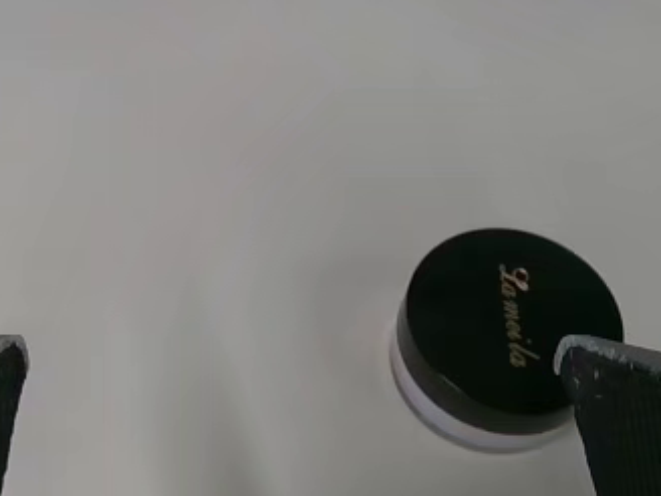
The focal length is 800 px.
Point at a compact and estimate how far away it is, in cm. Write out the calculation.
Position in the image: (490, 307)
Edges: (438, 430), (557, 245)
Apparent size = √((557 - 438)² + (430 - 245)²) = 220 px
True size ≈ 5.6 cm
Depth = focal length × true size / apparent size = 800 × 5.6 / 220 = 20.4 cm
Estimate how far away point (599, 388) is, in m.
0.092
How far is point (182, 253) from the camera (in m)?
0.237
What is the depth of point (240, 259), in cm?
23.5
